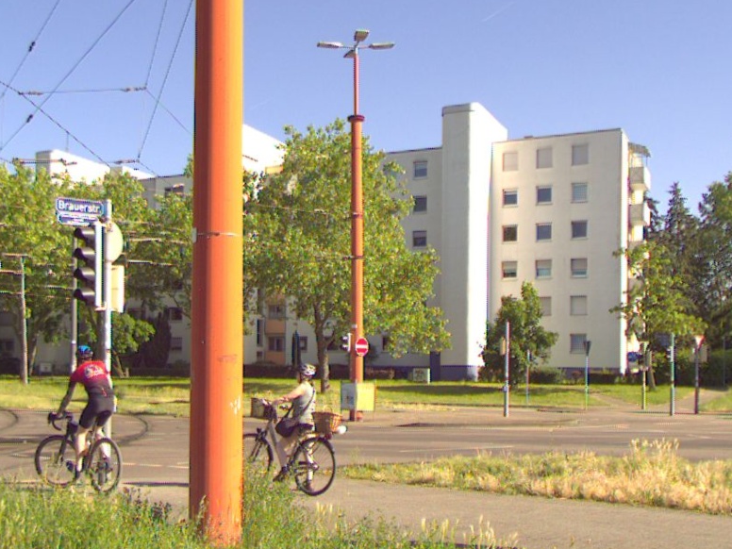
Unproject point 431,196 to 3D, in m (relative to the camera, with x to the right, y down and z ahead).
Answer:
(5.12, -6.01, 77.85)

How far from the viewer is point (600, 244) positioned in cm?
7258

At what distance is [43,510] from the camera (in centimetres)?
745

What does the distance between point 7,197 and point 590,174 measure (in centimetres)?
4286

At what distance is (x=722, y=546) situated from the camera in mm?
8182

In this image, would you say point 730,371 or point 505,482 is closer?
point 505,482

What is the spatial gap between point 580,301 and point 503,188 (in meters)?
12.1

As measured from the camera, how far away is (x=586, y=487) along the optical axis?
1181cm

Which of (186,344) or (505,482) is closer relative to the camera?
(186,344)

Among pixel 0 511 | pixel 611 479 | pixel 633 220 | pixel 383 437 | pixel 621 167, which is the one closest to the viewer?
pixel 0 511

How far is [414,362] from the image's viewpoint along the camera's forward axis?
222 ft

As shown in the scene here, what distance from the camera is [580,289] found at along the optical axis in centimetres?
7281

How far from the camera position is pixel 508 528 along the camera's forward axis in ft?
29.3

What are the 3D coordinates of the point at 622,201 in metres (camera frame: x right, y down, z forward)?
(19.59, -5.27, 75.32)

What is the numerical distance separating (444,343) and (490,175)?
13.7 metres

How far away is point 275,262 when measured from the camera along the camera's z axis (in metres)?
51.4

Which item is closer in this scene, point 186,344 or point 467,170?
point 186,344

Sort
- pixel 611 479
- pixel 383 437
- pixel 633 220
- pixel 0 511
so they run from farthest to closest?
pixel 633 220 > pixel 383 437 > pixel 611 479 > pixel 0 511

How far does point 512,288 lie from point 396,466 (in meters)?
61.9

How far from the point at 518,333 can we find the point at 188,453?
55823mm

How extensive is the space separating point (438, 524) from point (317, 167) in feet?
163

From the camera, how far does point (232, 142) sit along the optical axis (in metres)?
7.72

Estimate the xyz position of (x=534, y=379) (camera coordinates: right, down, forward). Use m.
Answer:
(10.95, 6.72, 62.39)
